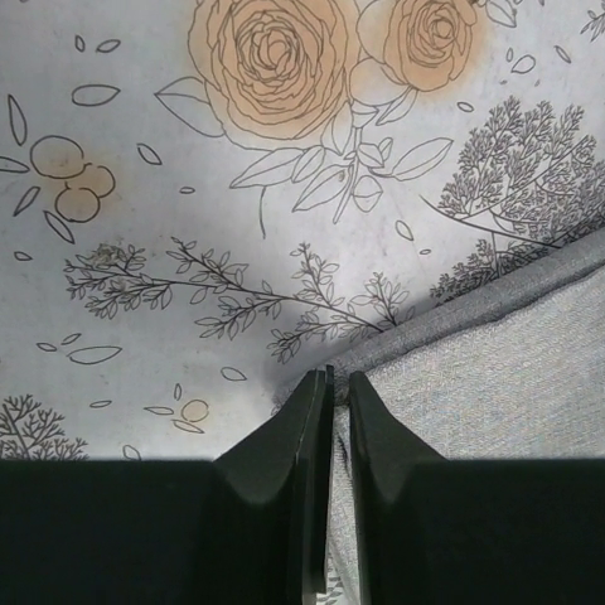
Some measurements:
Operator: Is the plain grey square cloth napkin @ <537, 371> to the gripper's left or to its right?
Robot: Right.
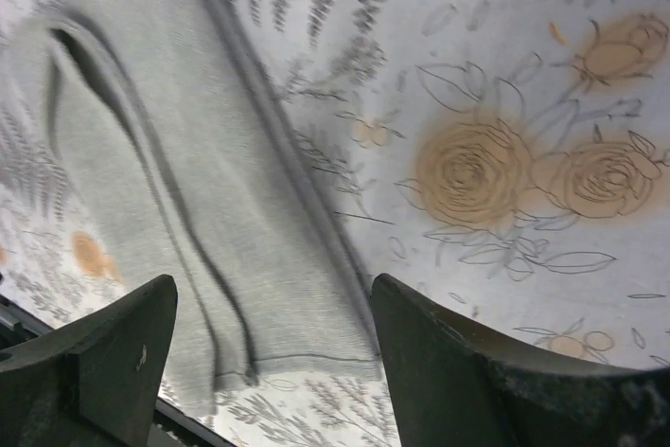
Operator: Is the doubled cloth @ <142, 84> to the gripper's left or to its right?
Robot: Left.
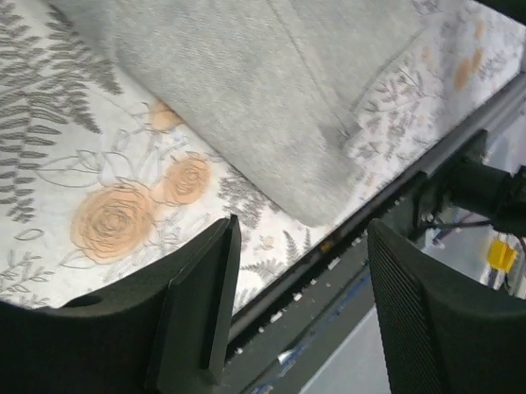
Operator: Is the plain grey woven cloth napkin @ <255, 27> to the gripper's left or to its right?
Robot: Left.
